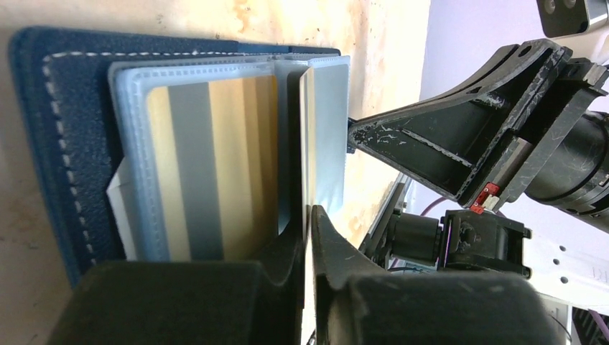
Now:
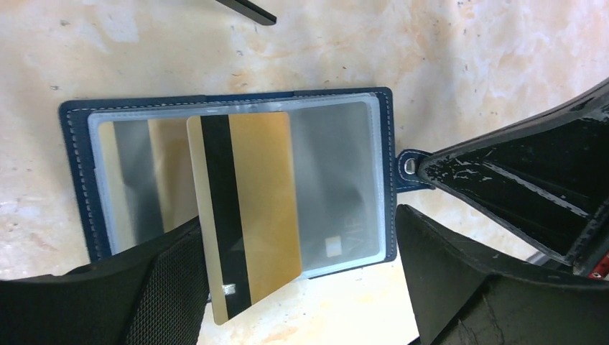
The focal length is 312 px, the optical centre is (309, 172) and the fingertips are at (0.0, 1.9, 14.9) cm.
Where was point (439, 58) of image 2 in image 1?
[360, 48]
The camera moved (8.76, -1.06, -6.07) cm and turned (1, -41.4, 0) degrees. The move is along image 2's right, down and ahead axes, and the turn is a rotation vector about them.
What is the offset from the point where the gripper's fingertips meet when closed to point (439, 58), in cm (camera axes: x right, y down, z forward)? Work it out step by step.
Match in image 1: (360, 48)
Lens distortion: small
With the camera's turn undone = (360, 48) rotated by (-1, 41.4, 0) degrees = (687, -12)
Disparity in x = 687 - 439 = 248 px
Pixels from centre = 687 - 309 = 378 px
Depth = (focal length * move right - pixels from centre * move ahead) / disparity = (312 * 8.76 - 378 * (-6.07)) / 248 = (2733.12 - (-2294.46)) / 248 = 5027.58 / 248 = 20.3 cm
Right of the camera = (x - centre x) * depth / focal length = (439 - 309) * 20.3 / 312 = 8.5 cm
Down from the camera = (y - centre y) * depth / focal length = (58 - 172) * 20.3 / 312 = -7.4 cm
From the fingertips = (right, down, depth) - fingertips = (8.5, -7.4, 20.3) - (0.0, 1.9, 14.9) = (8.5, -9.3, 5.4) cm
Would closing now pinch that exact spot? no
